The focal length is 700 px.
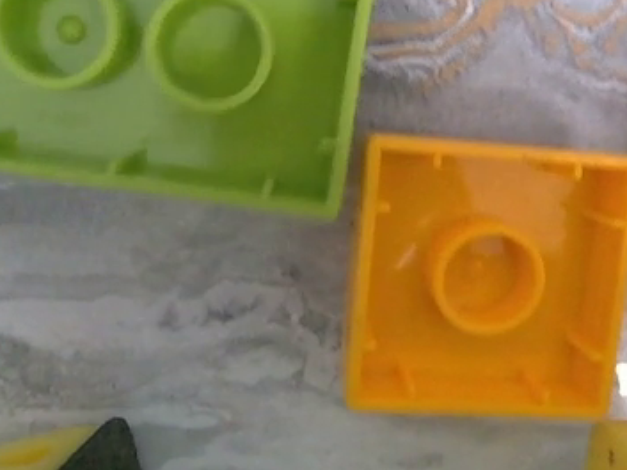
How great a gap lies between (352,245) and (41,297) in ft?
0.133

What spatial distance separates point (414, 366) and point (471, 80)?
0.125 ft

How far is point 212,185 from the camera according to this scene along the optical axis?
3.35 inches

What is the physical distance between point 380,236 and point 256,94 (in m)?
0.024

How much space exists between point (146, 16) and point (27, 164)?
0.022 m

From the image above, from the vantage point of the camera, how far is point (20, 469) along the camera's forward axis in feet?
0.256

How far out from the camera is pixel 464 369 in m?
0.093

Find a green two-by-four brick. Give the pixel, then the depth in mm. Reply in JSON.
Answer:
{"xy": [66, 38], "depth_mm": 83}

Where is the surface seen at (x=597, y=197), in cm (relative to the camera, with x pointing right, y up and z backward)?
(3.6, 0.5, -8.7)

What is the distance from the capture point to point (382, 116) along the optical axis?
0.288ft

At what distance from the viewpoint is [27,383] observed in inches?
3.67

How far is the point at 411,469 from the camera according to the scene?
0.323 ft

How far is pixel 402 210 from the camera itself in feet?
0.290

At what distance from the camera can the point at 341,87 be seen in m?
0.086

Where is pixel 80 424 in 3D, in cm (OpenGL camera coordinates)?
(-3.1, -2.5, -9.5)

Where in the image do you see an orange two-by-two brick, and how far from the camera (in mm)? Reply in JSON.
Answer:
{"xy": [492, 277], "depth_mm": 90}
